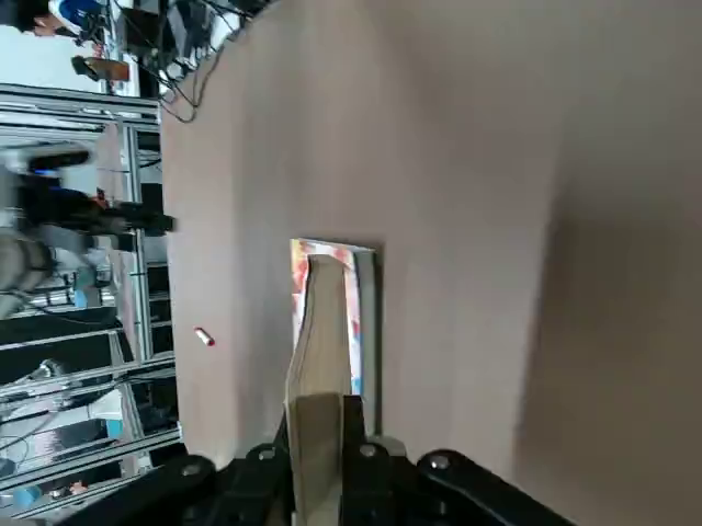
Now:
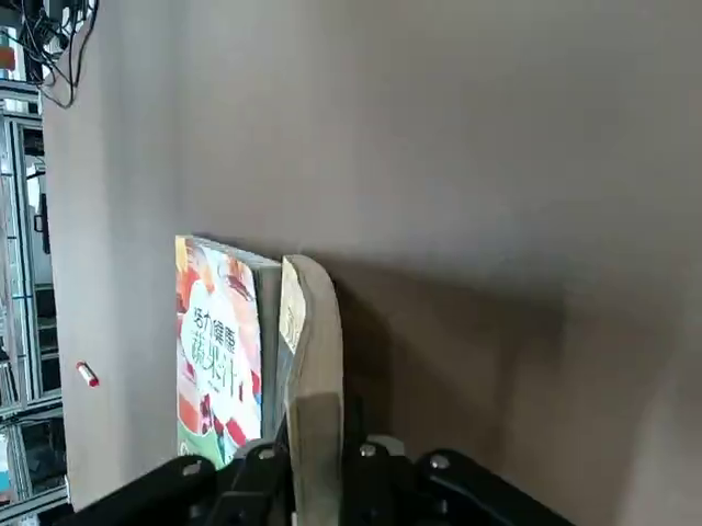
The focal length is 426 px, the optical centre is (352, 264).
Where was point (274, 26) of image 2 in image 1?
[373, 102]
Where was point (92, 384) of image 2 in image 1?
[210, 344]
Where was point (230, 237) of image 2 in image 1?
[339, 237]
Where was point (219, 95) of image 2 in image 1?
[330, 139]
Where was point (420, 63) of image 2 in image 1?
[467, 146]
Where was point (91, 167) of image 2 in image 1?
[212, 173]
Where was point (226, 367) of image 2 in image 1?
hidden
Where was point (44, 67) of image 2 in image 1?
[165, 86]
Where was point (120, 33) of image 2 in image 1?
[242, 75]
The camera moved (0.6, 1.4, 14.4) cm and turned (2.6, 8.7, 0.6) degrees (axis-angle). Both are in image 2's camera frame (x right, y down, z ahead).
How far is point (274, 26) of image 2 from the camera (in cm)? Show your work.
In image 1: (373, 102)
Lens distortion: small
Without the rotation = (373, 102) rotated by (-2.6, -8.7, -0.6) degrees = (307, 123)
Disparity in y = 123 − 26 = 97 px
Pixels from centre = 123 − 264 = -141 px
Depth = (focal length × move down − pixels from centre × move ahead) ÷ disparity = (426 × 1.4 − (-141) × 14.4) ÷ 97 = (596.4 − (-2030.4)) ÷ 97 = 2626.8 ÷ 97 = 27.1 cm
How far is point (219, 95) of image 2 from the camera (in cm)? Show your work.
In image 1: (330, 139)
Lens distortion: small
Without the rotation = (330, 139) rotated by (-2.6, -8.7, -0.6) degrees = (264, 158)
Disparity in y = 158 − 95 = 63 px
Pixels from centre = 158 − 264 = -106 px
Depth = (focal length × move down − pixels from centre × move ahead) ÷ disparity = (426 × 1.4 − (-106) × 14.4) ÷ 63 = (596.4 − (-1526.4)) ÷ 63 = 2122.8 ÷ 63 = 33.7 cm
